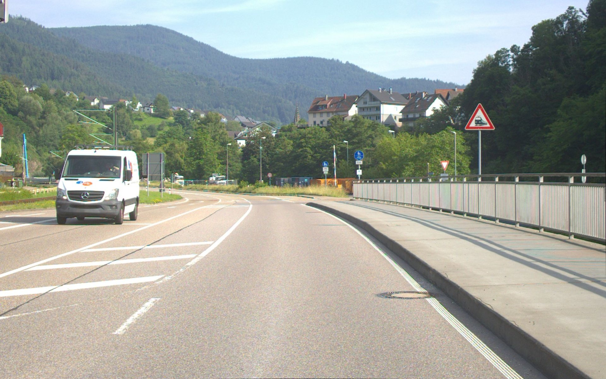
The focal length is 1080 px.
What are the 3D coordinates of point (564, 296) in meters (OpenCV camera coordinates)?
(2.83, 1.18, 11.63)

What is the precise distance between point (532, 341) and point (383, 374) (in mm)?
1463

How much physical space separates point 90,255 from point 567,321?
1151 centimetres

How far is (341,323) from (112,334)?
2.29 metres

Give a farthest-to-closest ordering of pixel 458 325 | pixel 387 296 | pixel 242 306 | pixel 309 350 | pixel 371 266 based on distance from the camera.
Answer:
pixel 371 266 > pixel 387 296 > pixel 242 306 > pixel 458 325 > pixel 309 350

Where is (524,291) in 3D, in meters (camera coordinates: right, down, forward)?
(2.51, 1.19, 12.17)

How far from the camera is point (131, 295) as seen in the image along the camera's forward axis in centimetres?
1333

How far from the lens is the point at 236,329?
416 inches

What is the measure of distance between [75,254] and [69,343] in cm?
1015

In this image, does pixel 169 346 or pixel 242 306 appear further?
pixel 242 306

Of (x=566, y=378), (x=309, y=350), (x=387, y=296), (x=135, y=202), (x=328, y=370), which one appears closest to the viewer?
(x=566, y=378)

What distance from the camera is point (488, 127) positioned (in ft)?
100

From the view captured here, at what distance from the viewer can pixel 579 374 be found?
7.42m

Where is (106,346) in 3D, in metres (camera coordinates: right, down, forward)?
(-1.72, 1.41, 9.53)

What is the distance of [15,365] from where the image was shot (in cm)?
861

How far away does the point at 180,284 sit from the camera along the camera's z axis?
48.3 ft

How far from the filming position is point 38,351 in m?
9.17

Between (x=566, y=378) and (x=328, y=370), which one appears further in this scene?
(x=328, y=370)

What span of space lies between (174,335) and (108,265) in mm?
7540

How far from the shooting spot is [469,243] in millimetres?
19772

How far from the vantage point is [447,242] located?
20.1 metres

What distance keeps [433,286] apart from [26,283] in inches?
217

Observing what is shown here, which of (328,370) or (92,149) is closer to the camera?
(328,370)
